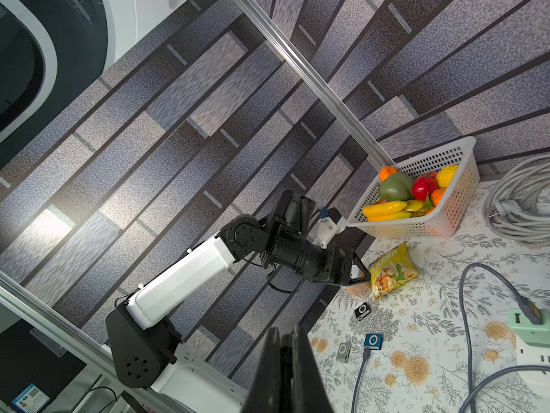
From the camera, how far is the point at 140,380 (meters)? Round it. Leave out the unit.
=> 0.37
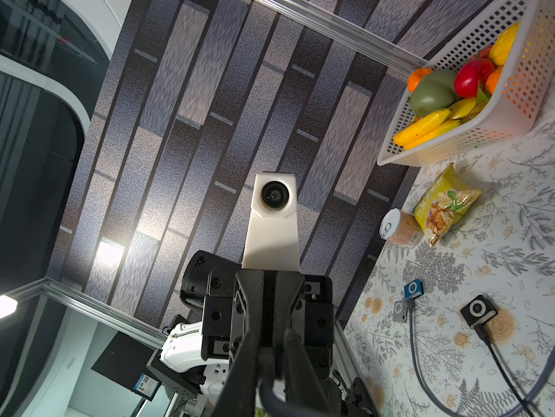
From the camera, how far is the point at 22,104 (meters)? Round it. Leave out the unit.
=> 1.70
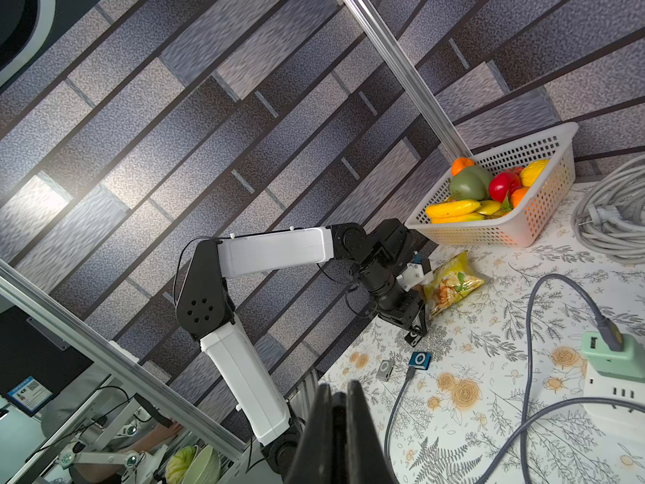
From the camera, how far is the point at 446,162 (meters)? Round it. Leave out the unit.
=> 0.81
